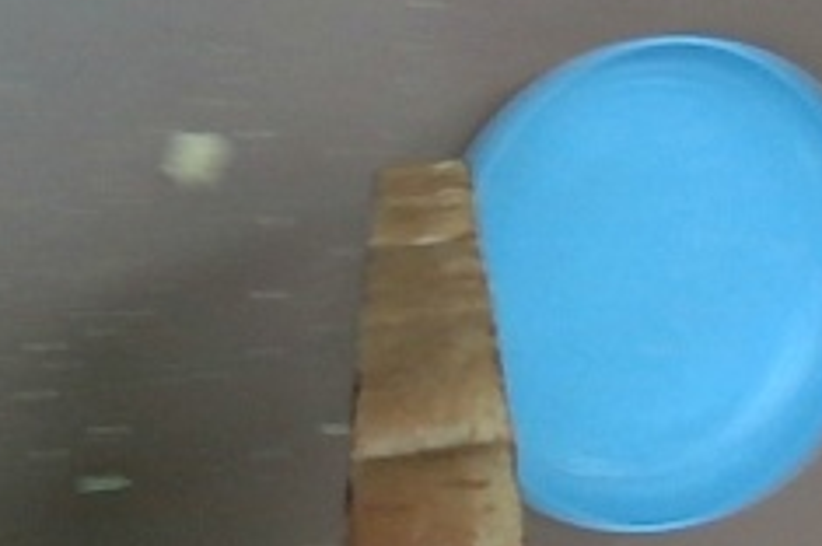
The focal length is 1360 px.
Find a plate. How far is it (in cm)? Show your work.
Position in the image: (683, 201)
Edges: (658, 40), (732, 514)
Size in pixels = sqrt((732 - 658)^2 + (514 - 40)^2) = 480 px
Physical size ≈ 19.8 cm
Distance from the camera = focal length * physical size / size in pixels = 1360 * 19.8 / 480 = 56.1 cm
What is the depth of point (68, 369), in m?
0.479
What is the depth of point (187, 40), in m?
0.473
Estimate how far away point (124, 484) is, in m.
0.494
